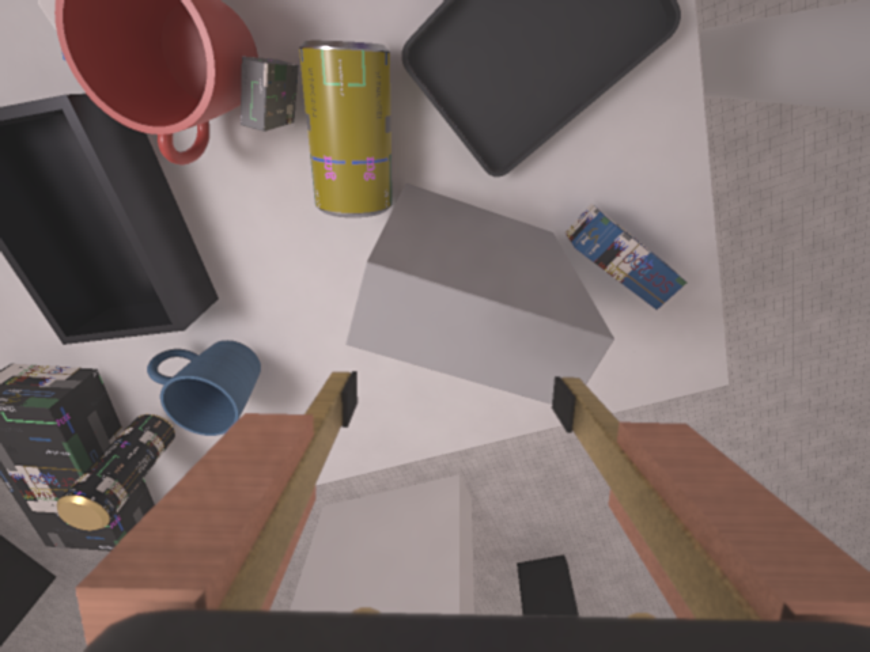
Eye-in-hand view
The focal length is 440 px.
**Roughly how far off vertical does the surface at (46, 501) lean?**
90°

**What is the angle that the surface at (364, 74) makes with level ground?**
36°

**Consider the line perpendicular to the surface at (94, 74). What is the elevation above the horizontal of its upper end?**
3°

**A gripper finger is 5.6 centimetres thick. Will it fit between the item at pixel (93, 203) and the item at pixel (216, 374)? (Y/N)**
N

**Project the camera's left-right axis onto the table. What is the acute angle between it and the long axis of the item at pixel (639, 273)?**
35°

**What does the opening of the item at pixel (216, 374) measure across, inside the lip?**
7.3 centimetres

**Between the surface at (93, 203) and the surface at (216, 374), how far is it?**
19.9 centimetres

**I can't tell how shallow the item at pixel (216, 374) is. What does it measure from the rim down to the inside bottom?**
7.2 centimetres

